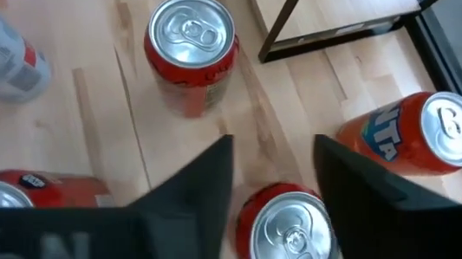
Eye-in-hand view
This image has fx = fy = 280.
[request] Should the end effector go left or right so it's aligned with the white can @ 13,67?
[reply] left
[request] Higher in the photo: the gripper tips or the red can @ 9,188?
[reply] the gripper tips
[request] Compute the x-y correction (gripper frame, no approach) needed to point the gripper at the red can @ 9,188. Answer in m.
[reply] 0.133 to the left / 0.035 down
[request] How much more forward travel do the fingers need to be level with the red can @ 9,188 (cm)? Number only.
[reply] 1.9
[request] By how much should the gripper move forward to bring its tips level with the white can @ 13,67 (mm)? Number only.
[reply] 116
